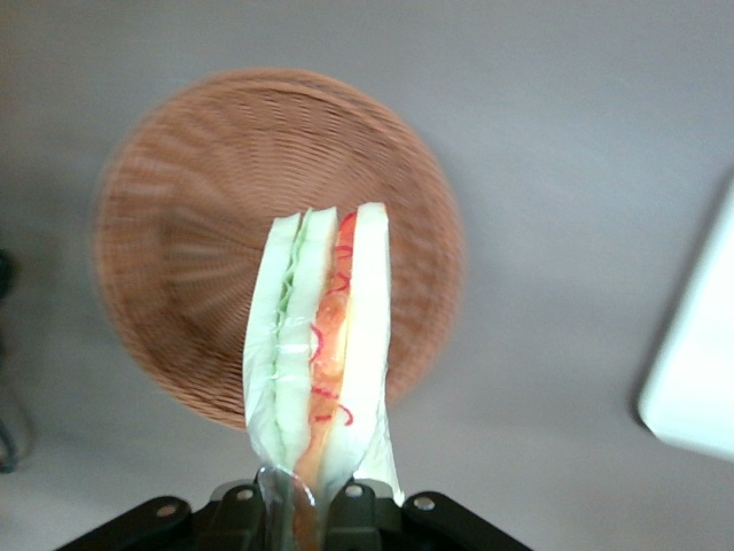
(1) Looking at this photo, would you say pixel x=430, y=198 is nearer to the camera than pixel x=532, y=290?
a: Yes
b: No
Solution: a
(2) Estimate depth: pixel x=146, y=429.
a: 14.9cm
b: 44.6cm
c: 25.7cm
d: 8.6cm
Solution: b
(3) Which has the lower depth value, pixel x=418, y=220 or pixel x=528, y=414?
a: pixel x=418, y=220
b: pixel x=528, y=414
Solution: a
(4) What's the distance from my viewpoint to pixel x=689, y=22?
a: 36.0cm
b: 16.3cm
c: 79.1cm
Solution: a
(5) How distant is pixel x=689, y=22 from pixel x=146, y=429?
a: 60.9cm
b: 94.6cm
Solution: a
